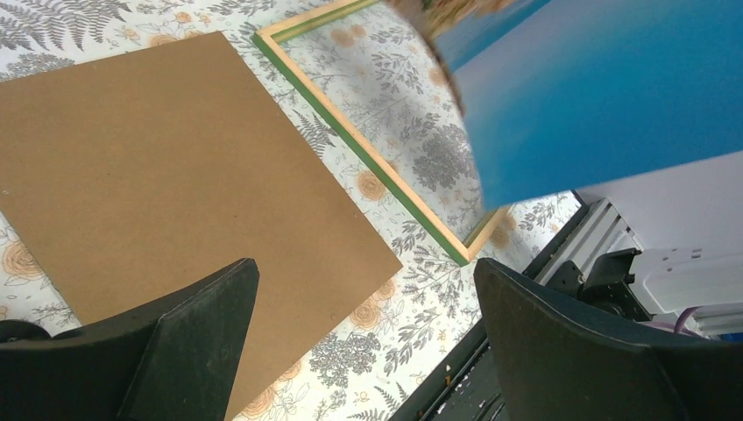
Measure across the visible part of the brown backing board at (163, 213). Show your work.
True span ≈ 30.7 cm
Edges: (61, 293), (286, 117)
Apparent span = √((286 - 61)² + (293 - 117)²) = 286 px
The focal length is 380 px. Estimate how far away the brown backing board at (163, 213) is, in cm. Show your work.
Distance = focal length · true span / apparent span = 380 · 30.7 / 286 = 40.8 cm
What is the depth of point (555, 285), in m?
0.586
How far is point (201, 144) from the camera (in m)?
0.442
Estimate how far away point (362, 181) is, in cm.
51.9
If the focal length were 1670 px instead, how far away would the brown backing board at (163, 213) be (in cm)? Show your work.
Distance = focal length · true span / apparent span = 1670 · 30.7 / 286 = 179.3 cm
